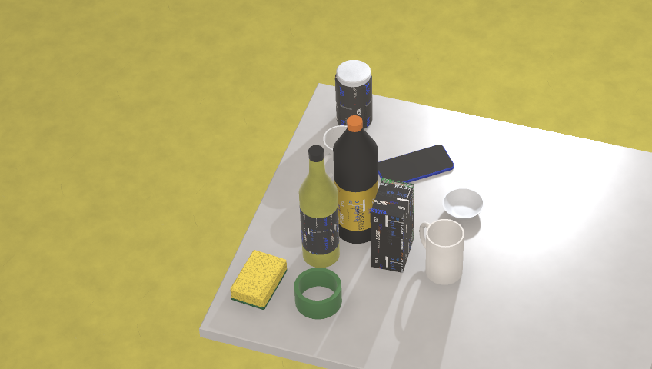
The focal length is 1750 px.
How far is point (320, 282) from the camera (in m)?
3.49
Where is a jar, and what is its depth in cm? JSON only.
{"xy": [354, 92], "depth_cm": 370.5}
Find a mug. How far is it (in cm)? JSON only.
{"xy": [443, 250], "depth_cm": 341.7}
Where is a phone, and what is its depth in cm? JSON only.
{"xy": [416, 164], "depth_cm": 371.0}
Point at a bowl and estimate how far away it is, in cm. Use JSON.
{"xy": [463, 203], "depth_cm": 363.6}
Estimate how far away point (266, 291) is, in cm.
345.0
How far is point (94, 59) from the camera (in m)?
5.22
